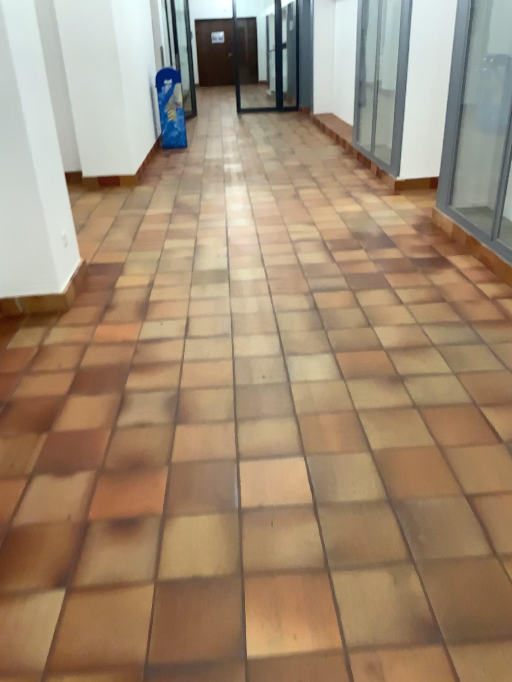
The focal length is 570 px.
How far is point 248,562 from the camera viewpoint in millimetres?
1694

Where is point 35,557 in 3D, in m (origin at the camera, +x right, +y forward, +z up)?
(-0.67, 1.74, -0.68)

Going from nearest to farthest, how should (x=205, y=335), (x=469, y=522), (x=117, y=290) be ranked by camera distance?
(x=469, y=522), (x=205, y=335), (x=117, y=290)

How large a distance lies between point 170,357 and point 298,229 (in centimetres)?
221

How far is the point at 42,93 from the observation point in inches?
128

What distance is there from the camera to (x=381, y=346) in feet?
9.43

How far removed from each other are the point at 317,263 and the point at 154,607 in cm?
280

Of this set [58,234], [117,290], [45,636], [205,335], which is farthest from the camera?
[117,290]

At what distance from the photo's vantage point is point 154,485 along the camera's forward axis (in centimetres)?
202

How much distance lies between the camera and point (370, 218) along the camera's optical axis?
16.0ft

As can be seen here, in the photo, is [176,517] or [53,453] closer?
[176,517]

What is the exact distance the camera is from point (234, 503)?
1917 mm

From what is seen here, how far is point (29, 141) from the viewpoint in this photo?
3057mm

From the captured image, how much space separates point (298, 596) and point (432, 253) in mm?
3046

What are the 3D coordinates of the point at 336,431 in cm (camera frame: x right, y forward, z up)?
(32, 225, -39)

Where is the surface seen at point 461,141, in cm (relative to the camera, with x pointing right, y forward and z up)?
(161, 447, 150)

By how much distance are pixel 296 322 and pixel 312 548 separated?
1.59 meters

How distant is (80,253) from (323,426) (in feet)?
9.13

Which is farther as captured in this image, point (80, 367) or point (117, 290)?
point (117, 290)

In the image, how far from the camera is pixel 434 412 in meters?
2.34

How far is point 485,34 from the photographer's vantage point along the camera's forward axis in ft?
13.4

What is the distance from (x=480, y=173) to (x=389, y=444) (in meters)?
3.06

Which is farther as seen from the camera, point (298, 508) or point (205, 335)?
point (205, 335)
